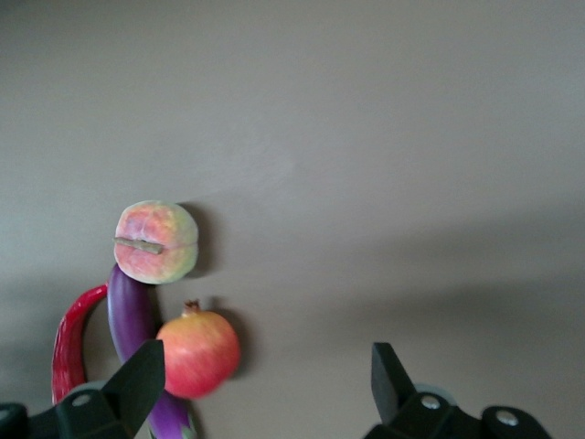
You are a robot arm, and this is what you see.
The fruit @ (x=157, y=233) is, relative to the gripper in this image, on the left.
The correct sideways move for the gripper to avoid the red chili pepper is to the right.
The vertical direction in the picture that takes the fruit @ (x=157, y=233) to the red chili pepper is down.
